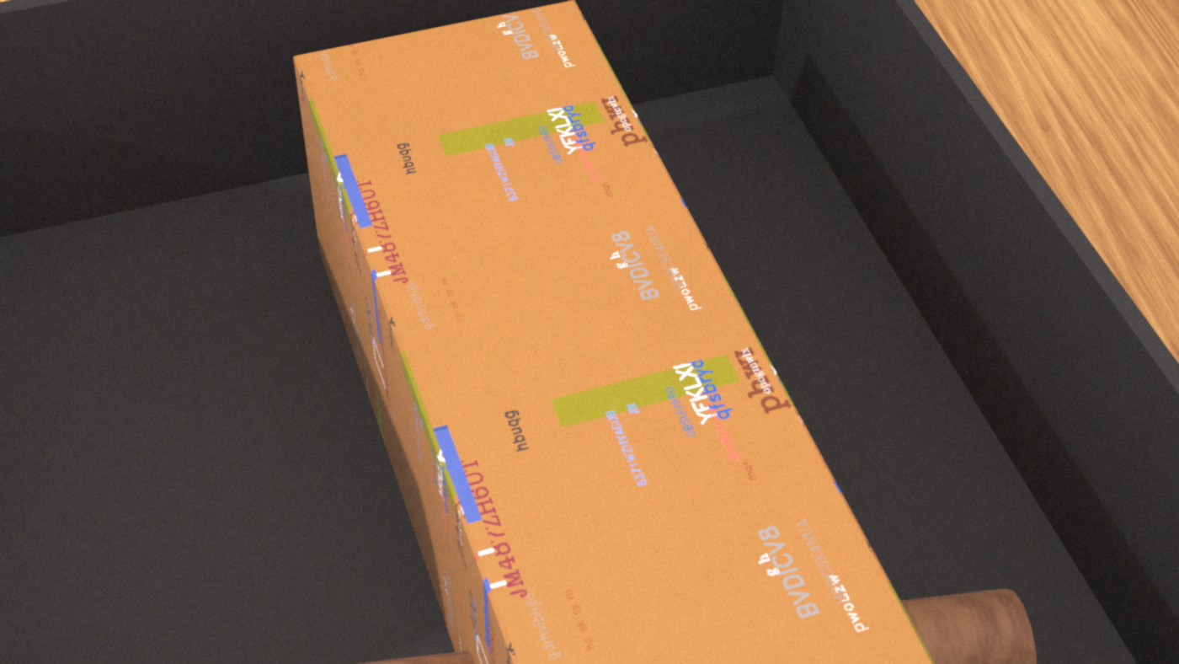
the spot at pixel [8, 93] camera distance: 434 mm
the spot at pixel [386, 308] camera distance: 361 mm
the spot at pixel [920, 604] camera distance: 370 mm
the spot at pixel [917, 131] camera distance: 433 mm
